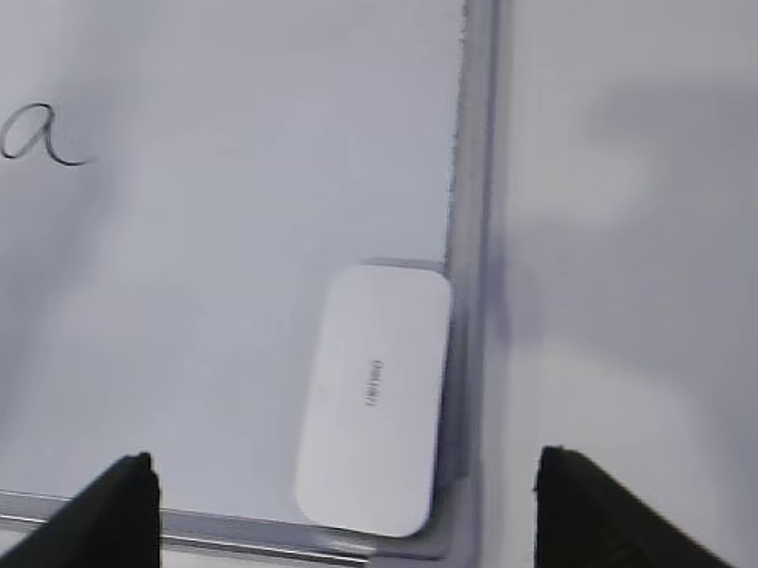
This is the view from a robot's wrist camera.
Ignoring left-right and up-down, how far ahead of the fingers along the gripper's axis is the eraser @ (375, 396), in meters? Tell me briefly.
Close to 0.195 m.
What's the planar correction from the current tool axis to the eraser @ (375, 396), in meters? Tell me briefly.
Shift 0.018 m to the right and 0.089 m down.
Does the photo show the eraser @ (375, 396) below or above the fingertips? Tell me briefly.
The eraser @ (375, 396) appears above the fingertips in the photo.
